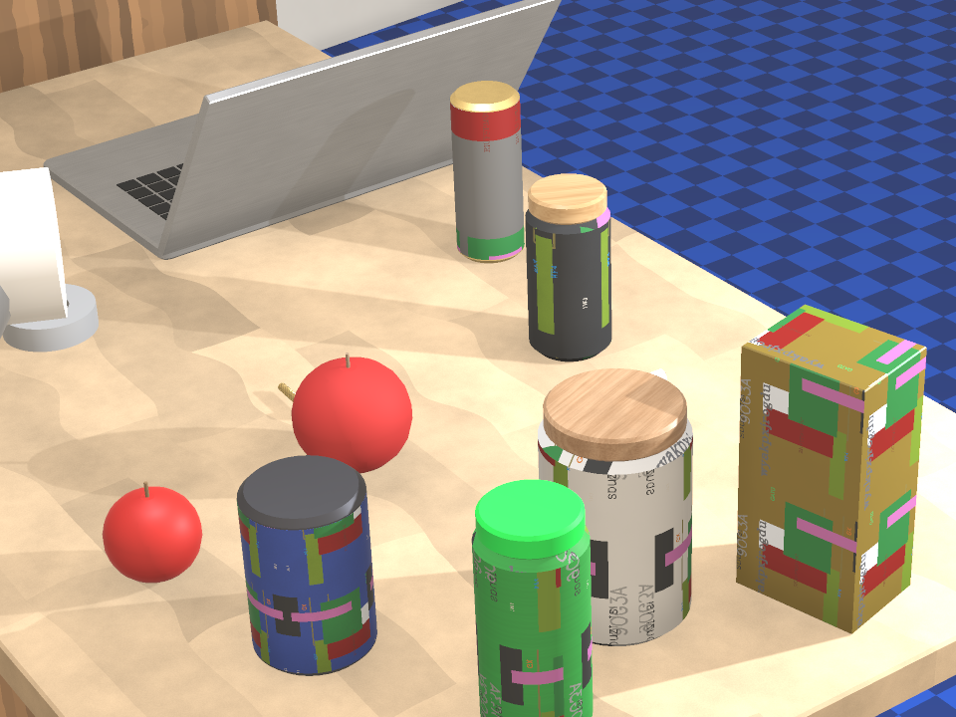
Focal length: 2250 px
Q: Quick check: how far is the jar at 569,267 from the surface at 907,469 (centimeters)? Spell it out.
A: thirty-four centimetres
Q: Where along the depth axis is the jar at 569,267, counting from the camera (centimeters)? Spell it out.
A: one hundred fifty-seven centimetres
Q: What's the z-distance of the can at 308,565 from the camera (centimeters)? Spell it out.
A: one hundred twenty-six centimetres
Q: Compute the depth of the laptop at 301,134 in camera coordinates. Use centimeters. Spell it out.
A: one hundred seventy-two centimetres
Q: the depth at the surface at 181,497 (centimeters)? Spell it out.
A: one hundred thirty-nine centimetres
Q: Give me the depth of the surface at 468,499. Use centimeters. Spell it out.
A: one hundred forty-six centimetres
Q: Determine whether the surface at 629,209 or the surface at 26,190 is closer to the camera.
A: the surface at 26,190
